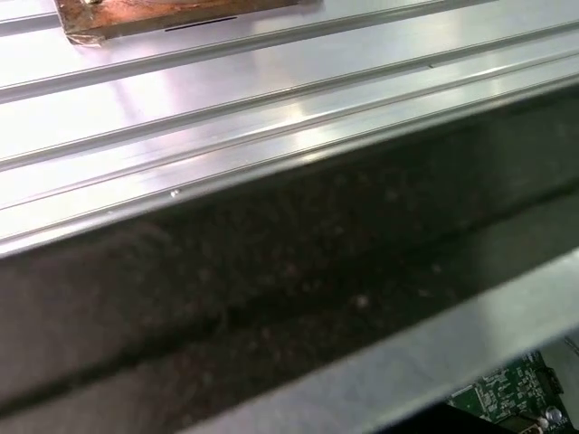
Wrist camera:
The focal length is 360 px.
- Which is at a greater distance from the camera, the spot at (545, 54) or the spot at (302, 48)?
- In terms of distance to the camera, between the spot at (545, 54) and the spot at (302, 48) the larger belongs to the spot at (545, 54).
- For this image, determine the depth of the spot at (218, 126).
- The estimated depth of the spot at (218, 126) from the camera is 0.214 m.
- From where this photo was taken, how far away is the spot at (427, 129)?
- The spot at (427, 129) sits 0.236 m from the camera.
